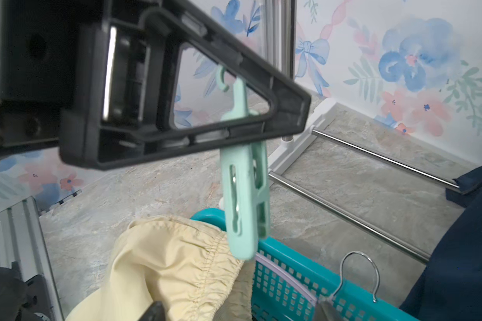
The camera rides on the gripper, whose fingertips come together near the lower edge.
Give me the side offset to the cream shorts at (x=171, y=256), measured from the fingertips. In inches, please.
3.4 inches to the left
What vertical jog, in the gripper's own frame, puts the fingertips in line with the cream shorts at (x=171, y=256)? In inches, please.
5.1 inches down
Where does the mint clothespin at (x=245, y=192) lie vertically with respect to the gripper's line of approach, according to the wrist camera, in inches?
1.2 inches up
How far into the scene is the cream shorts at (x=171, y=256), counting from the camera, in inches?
Approximately 11.7 inches
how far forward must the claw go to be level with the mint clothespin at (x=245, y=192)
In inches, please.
Approximately 1.3 inches
